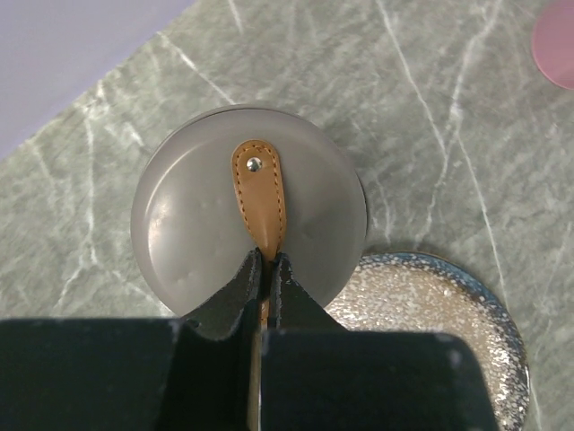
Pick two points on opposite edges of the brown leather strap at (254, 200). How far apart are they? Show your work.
Actual size ~ 1.9 cm
Edge pixels: (237, 203), (283, 197)
Size in the image = sqrt((283 - 237)**2 + (203 - 197)**2) = 46 px
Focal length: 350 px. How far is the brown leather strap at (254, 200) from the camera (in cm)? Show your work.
Distance = focal length * actual size / size in the image = 350 * 1.9 / 46 = 14.5 cm
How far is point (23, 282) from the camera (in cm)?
39.8
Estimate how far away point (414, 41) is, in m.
0.37
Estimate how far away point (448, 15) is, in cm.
37.1
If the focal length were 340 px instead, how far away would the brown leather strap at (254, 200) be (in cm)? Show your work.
Distance = focal length * actual size / size in the image = 340 * 1.9 / 46 = 14.0 cm
